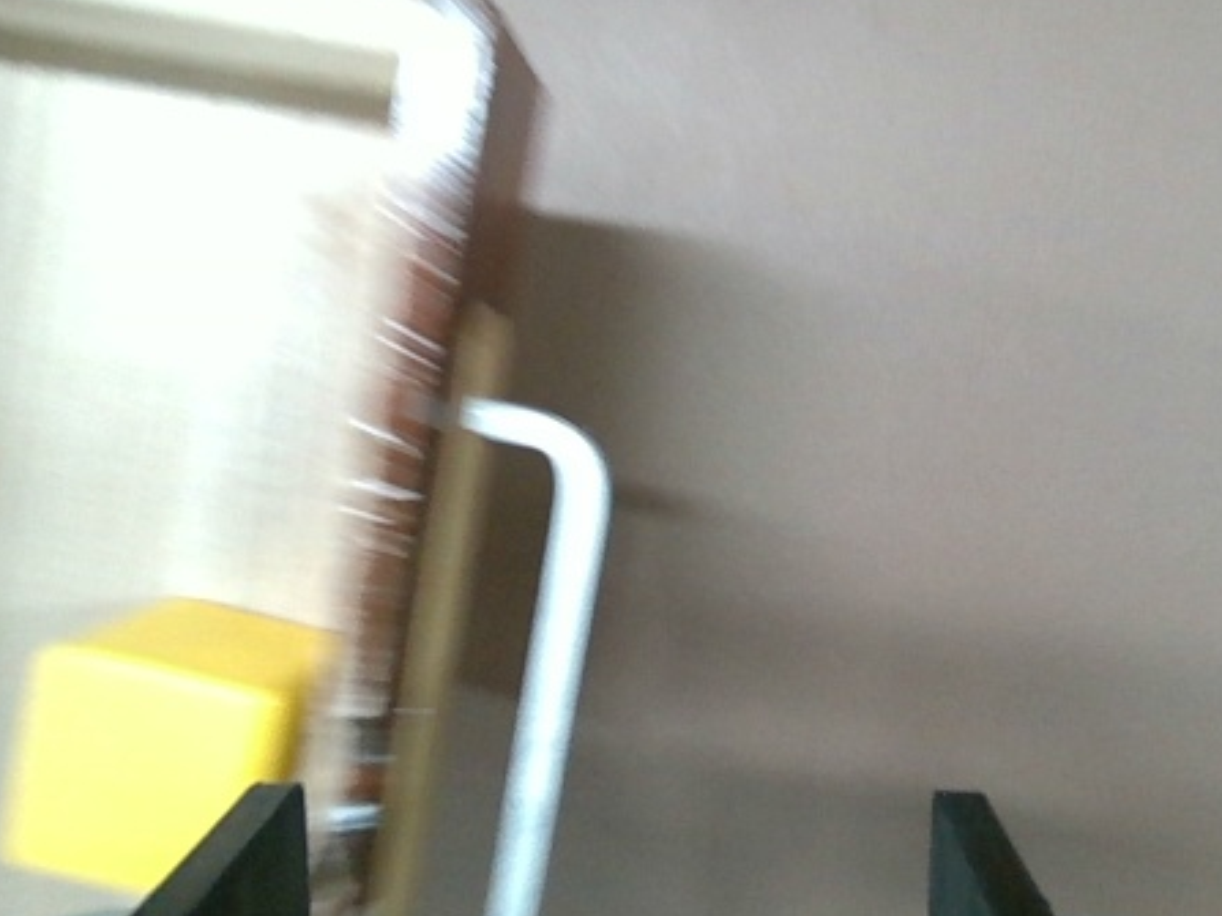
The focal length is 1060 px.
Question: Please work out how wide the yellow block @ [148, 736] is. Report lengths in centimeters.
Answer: Side to side, the width of the yellow block @ [148, 736] is about 5.9 centimeters.

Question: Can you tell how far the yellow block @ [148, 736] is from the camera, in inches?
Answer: Seen from the camera, the yellow block @ [148, 736] lies at a depth of 8.8 inches.

